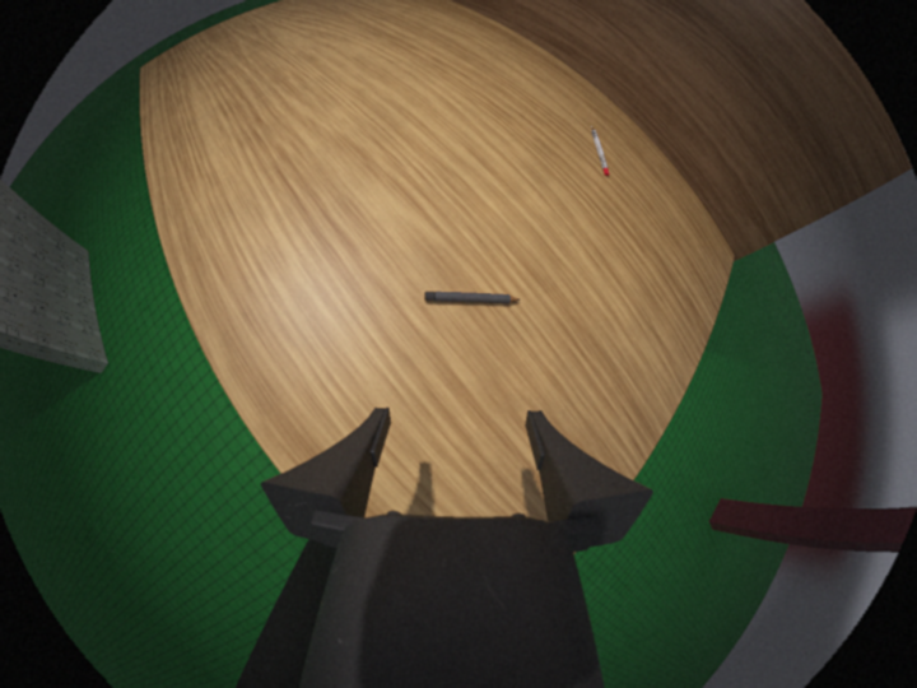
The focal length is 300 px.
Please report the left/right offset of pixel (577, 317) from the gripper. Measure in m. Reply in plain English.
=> Seen from the wrist camera, pixel (577, 317) is offset from the fingertips by 0.123 m right.
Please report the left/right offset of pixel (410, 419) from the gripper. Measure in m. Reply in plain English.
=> Seen from the wrist camera, pixel (410, 419) is offset from the fingertips by 0.040 m left.
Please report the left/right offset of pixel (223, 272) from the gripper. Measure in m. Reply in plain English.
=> Seen from the wrist camera, pixel (223, 272) is offset from the fingertips by 0.222 m left.
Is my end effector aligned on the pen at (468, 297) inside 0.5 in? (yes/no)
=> no
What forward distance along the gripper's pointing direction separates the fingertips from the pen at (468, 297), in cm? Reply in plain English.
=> The pen at (468, 297) lies ahead of the gripper tips, along the gripper axis, by 13.8 cm.
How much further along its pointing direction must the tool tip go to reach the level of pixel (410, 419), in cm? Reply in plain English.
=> Only counting the approach direction, pixel (410, 419) is forward of the fingertip plane by 7.4 cm.
